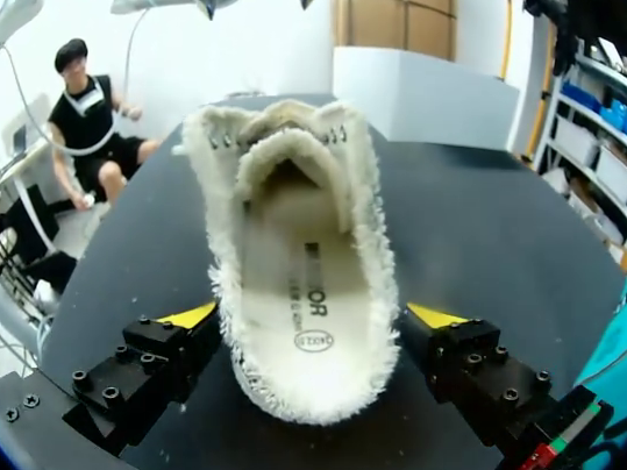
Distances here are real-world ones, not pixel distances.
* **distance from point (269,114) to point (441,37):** 163 centimeters.
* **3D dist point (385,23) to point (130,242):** 152 centimeters.
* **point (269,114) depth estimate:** 16 centimeters.
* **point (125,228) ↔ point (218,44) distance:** 140 centimeters.
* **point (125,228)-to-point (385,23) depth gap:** 77 centimeters.
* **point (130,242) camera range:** 18 centimeters.
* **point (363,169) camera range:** 10 centimeters.
